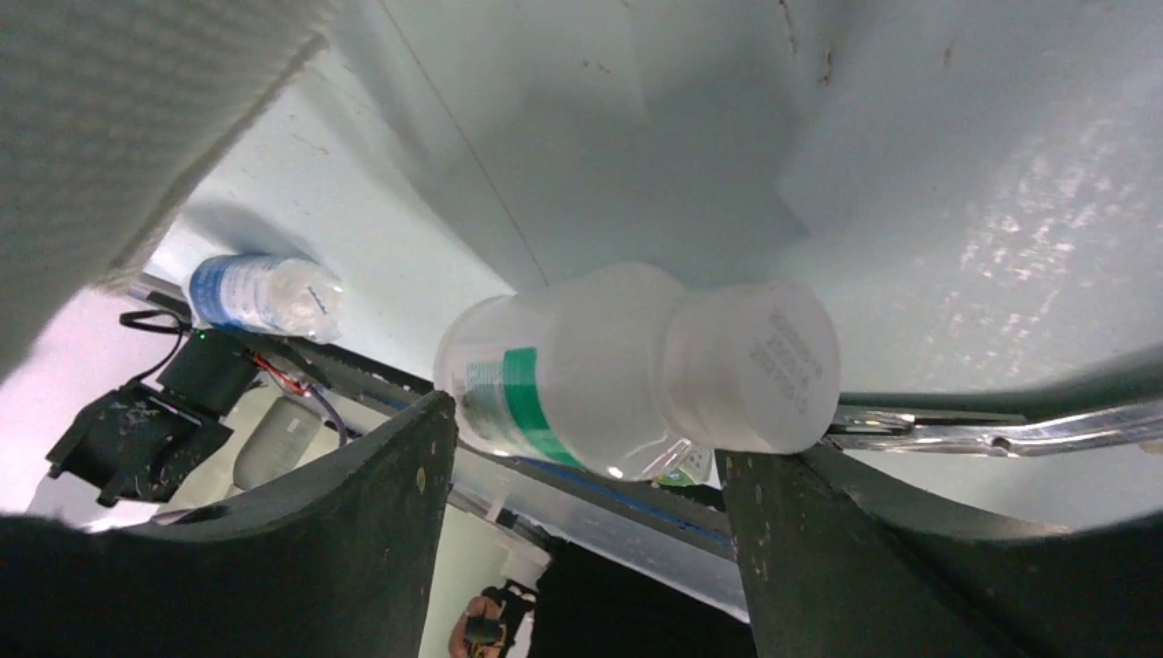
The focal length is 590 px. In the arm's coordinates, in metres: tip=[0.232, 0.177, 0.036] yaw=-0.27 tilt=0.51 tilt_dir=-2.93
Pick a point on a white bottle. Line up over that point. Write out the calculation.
White bottle: pixel (608, 370)
Going straight down, the gripper lands at: (628, 317)
Gap right in the image: about 0.009 m (measured parallel to the ground, though from here the point appears left of the landing spot)
Gap up in the image: about 0.043 m (measured parallel to the ground, though from here the point appears below the landing spot)
Image right, in the arm's axes = (cos(yaw), sin(yaw)) = (cos(-0.27), sin(-0.27)) = (0.964, -0.267)
Image up, in the arm's axes = (-sin(yaw), cos(yaw)) = (0.267, 0.964)
Move = gap right * image right + gap up * image up = 0.009 * (0.964, -0.267) + 0.043 * (0.267, 0.964) = (0.020, 0.039) m
Goal = tip + move = (0.232, 0.177) + (0.020, 0.039) = (0.252, 0.216) m
Length of the move = sqrt(0.020^2 + 0.039^2) = 0.044 m
Lined up already (within 0.02 m)? 0.044 >= 0.02, so no
